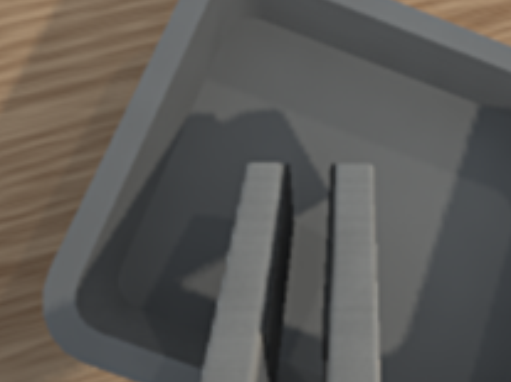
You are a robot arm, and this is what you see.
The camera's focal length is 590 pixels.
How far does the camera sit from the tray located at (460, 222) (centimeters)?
16 cm
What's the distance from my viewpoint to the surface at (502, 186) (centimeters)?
16 cm
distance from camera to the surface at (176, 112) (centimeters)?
15 cm
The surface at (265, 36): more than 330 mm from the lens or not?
no
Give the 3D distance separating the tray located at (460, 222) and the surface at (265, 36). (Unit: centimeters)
8 cm
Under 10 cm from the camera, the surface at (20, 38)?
no
